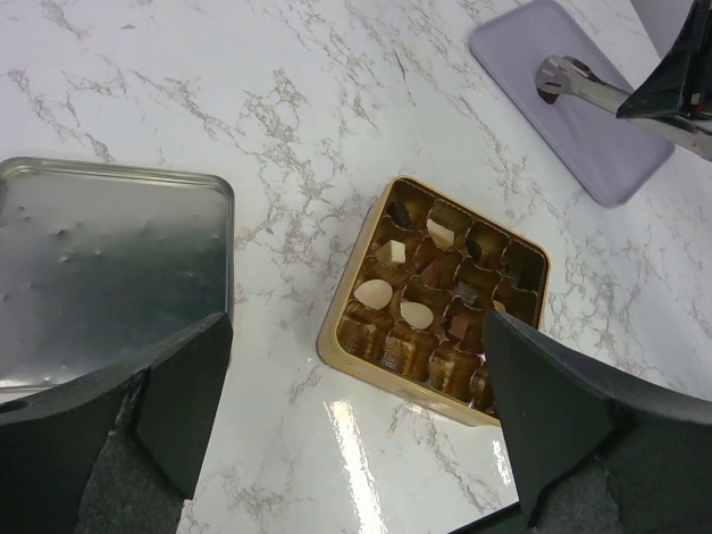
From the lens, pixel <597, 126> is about 61.8 cm away.
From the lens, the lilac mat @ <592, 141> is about 60.4 cm away.
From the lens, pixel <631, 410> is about 6.8 cm away.
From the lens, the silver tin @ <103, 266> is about 35.8 cm away.
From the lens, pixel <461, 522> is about 38.4 cm away.
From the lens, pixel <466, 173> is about 51.5 cm away.
